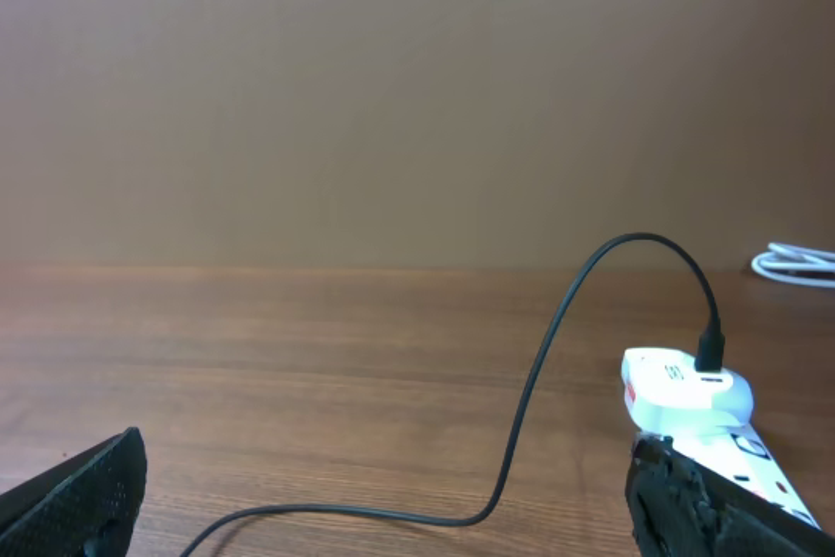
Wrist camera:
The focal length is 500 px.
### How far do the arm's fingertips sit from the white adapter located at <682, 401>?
28.0 centimetres.

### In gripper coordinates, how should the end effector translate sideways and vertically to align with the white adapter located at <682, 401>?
17.9 centimetres to the right; 12.5 centimetres down.

